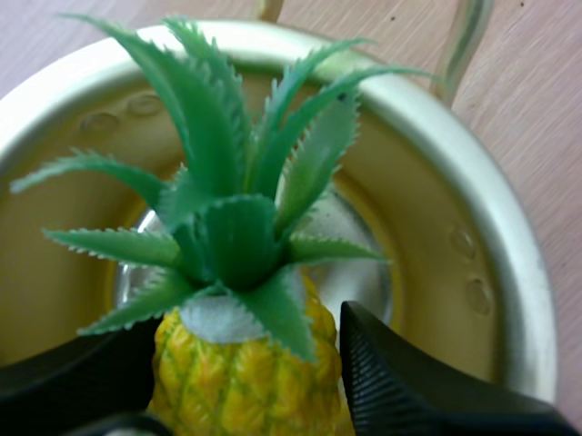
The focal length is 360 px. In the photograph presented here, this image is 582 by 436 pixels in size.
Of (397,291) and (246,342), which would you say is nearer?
(246,342)

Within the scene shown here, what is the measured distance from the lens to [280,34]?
0.09 m

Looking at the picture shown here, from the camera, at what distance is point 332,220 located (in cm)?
15.2

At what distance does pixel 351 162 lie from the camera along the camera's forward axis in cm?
12.6

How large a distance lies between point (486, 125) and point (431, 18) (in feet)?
0.17

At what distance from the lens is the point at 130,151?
0.12 meters

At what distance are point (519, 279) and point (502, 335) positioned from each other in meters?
0.02

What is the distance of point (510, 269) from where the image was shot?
0.270ft

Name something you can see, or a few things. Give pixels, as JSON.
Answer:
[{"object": "pineapple", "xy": [238, 246]}]

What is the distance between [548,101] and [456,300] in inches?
4.24

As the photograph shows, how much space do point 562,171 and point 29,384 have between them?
0.19 metres

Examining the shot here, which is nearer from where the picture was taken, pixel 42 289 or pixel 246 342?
pixel 246 342

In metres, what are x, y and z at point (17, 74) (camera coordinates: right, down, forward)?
(-0.127, -0.067, 0.161)

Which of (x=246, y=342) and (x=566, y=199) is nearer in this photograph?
(x=246, y=342)

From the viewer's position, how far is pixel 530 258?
8.0 cm

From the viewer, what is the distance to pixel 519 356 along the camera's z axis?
0.272ft

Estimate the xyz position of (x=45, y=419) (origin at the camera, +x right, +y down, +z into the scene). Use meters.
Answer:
(-0.046, 0.037, 0.065)

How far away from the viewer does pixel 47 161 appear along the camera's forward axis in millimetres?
98
